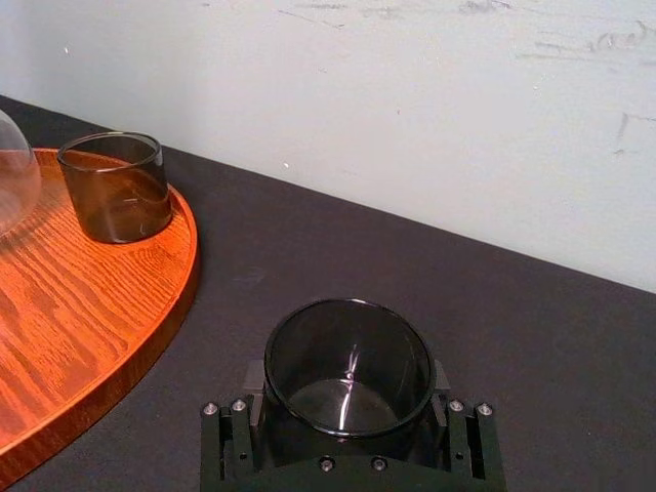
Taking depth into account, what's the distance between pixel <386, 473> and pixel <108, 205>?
25 cm.
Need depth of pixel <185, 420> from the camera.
19 cm.
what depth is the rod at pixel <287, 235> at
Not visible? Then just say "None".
None
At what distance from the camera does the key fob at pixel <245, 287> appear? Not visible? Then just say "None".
None
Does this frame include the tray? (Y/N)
Y.
